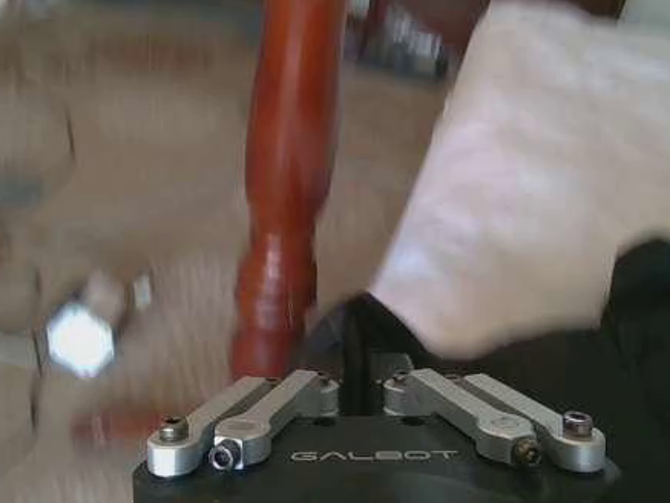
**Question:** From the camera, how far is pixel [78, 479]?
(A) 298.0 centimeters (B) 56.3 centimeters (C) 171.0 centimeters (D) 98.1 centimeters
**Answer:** D

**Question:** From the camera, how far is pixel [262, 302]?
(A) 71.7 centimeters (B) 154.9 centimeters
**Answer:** A

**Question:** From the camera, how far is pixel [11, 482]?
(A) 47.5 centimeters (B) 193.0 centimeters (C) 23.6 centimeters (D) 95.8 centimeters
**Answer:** D

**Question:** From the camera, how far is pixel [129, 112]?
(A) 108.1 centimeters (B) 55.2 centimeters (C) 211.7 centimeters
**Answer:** C

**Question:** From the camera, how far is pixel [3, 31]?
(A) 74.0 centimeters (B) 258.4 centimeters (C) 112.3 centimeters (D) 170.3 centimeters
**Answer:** B

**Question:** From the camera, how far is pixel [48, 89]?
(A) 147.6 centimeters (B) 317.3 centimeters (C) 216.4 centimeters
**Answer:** C

